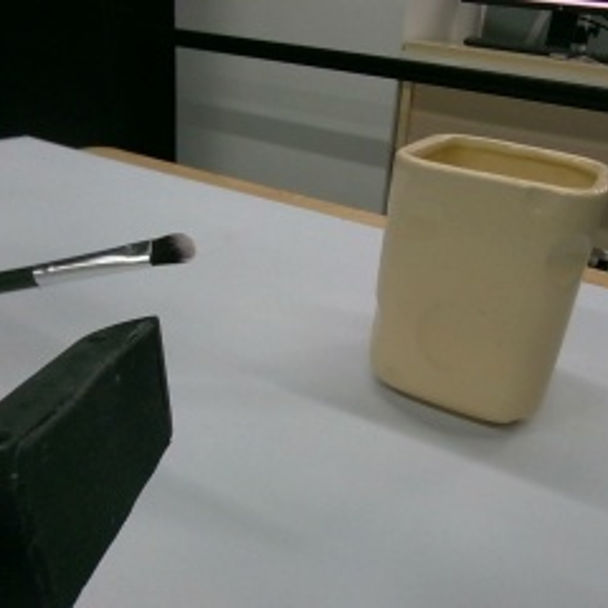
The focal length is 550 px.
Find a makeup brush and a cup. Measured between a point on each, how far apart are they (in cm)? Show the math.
Makeup brush: pixel (171, 249), depth ≈ 17.9 cm
Cup: pixel (495, 201), depth ≈ 19.8 cm
Offset across the image ≈ 11.1 cm
Depth offset = 19.8 - 17.9 = 1.9 cm
Total distance = sqrt(offset across the image^2 + depth offset^2) = sqrt(11.1^2 + 1.9^2) = 11.3 cm
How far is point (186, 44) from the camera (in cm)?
135.7
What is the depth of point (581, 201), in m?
0.190
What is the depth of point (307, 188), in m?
1.694
